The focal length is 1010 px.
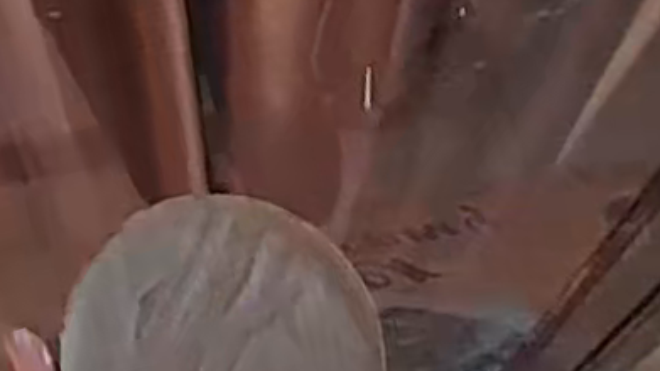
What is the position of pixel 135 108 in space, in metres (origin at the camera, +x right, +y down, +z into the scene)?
(-0.162, -0.064, 0.828)

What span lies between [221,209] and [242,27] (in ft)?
1.067

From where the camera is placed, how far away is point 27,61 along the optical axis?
2.640ft

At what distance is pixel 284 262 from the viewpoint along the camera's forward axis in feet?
1.664

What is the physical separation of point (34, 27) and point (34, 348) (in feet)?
1.249

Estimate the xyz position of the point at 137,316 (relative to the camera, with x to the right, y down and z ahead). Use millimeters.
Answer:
(-93, 63, 485)

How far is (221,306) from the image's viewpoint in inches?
19.51

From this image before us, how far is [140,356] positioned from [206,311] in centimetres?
3.9

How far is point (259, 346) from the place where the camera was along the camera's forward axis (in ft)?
1.610

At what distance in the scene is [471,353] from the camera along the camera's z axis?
2.152 meters

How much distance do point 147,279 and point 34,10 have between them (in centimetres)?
33.8

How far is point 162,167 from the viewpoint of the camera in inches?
35.10

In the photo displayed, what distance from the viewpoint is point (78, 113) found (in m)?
0.865

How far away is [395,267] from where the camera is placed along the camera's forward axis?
7.068ft

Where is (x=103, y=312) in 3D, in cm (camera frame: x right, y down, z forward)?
(-10.9, 6.1, 48.0)

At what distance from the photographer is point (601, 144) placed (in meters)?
1.453
